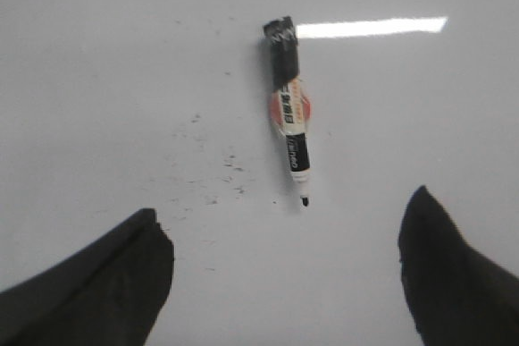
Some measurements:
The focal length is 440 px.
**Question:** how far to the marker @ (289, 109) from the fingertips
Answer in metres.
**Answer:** 0.196 meters

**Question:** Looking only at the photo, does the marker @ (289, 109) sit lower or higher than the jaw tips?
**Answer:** higher

